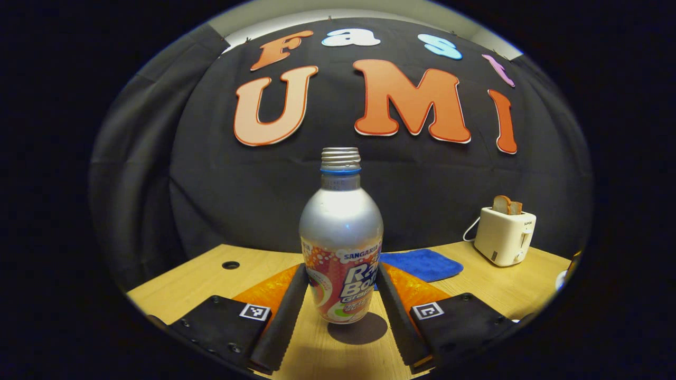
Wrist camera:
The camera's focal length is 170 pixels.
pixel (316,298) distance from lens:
5.0 in.
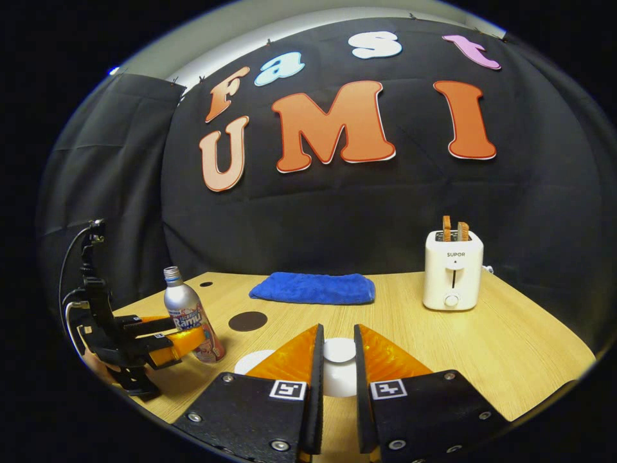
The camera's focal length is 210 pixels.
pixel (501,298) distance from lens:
10.8 in.
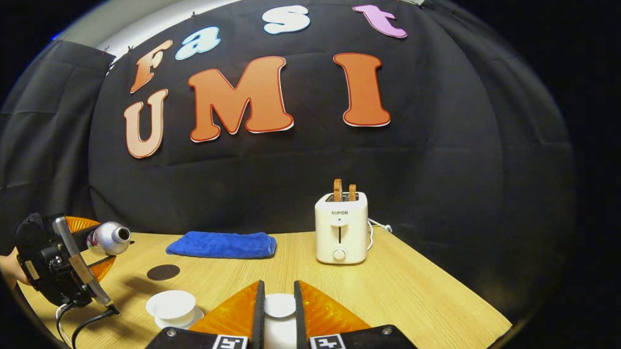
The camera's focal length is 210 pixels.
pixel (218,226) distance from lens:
25.9 in.
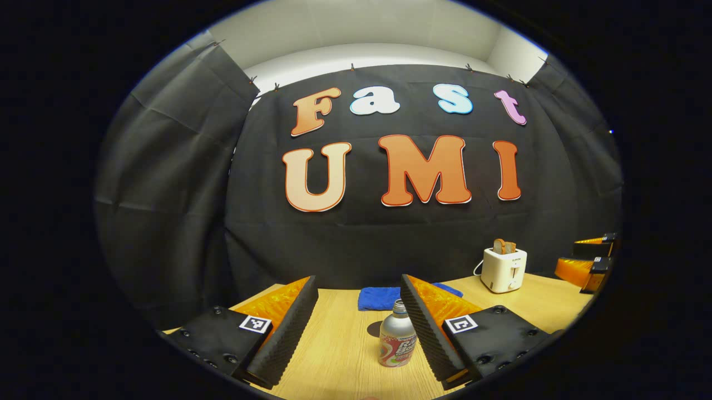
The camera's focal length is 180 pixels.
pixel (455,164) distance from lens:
25.7 in.
